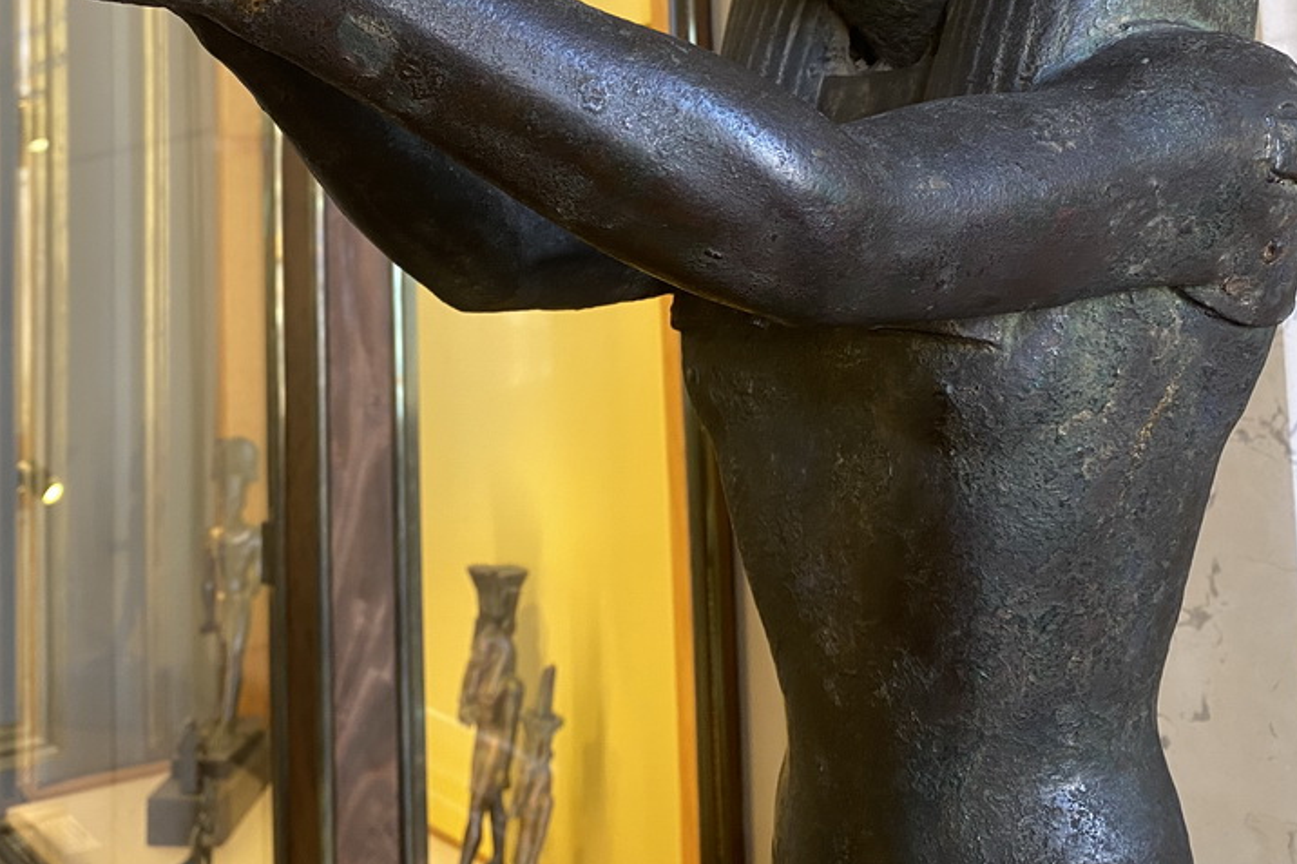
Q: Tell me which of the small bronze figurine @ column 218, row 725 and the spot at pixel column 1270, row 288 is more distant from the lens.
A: small bronze figurine @ column 218, row 725
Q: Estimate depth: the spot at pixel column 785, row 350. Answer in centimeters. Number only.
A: 50.4
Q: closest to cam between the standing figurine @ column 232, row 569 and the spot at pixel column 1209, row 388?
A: spot at pixel column 1209, row 388
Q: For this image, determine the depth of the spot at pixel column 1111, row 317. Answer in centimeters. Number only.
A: 45.8
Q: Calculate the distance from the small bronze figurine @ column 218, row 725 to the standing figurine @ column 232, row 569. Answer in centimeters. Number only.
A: 8.3
